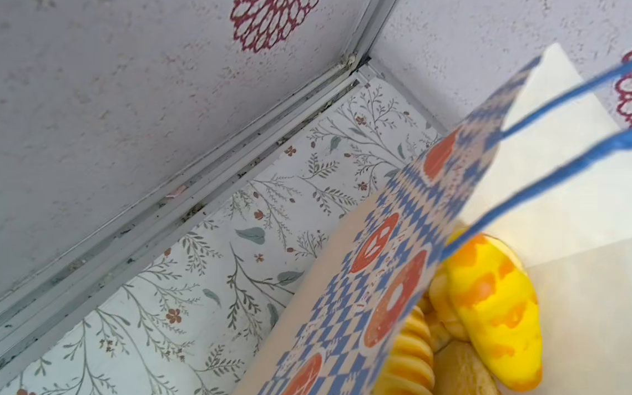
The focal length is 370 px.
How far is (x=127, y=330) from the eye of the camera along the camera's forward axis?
338 mm

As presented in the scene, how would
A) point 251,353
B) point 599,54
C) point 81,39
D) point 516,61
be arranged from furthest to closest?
1. point 516,61
2. point 599,54
3. point 251,353
4. point 81,39

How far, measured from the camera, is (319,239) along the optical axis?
448mm

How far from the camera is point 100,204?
1.280 feet

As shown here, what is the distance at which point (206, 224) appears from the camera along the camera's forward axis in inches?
16.14

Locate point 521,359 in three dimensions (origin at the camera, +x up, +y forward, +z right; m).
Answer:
(-0.105, 0.241, 0.143)

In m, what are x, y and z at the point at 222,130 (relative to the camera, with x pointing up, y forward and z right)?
(0.077, 0.499, -0.118)

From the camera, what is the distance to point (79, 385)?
0.309m

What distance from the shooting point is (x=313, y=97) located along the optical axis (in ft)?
1.923

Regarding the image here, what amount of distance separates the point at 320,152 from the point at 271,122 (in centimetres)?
8.6

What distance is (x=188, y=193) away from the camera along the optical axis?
45.3 centimetres

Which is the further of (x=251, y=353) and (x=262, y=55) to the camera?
(x=262, y=55)

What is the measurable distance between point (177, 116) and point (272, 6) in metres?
0.142

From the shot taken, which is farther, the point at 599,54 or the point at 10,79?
the point at 599,54

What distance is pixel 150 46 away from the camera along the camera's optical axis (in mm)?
306

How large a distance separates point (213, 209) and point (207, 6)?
18.8 centimetres

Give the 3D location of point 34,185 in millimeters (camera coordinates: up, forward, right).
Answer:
(7, 305, -216)

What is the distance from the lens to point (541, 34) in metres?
0.508

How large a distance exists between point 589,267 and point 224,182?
1.240 ft

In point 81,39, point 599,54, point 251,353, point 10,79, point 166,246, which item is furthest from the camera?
point 599,54

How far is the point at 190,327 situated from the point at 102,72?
21.3 centimetres

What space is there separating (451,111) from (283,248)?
1.277ft

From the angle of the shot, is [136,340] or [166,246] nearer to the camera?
[136,340]
